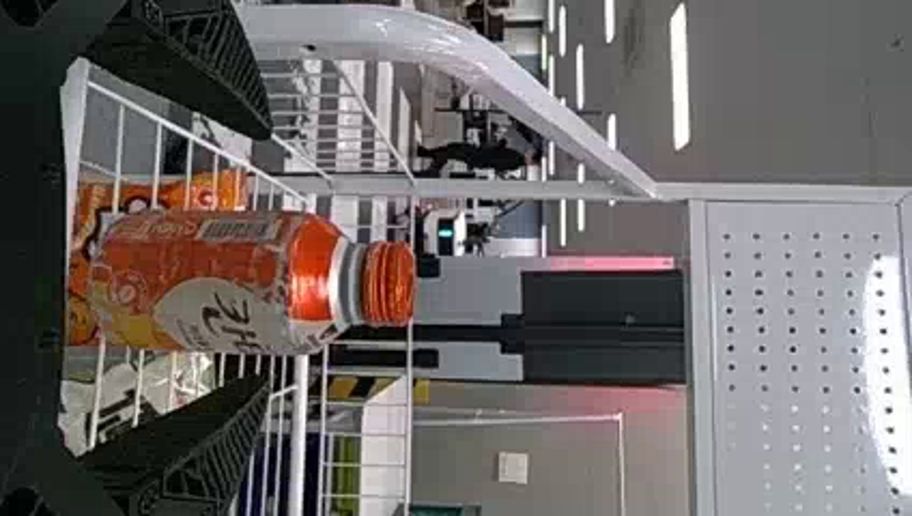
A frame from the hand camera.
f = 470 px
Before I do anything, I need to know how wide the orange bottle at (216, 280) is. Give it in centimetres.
roughly 6.0 centimetres
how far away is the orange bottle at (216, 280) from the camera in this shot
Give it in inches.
Its depth is about 7.2 inches.
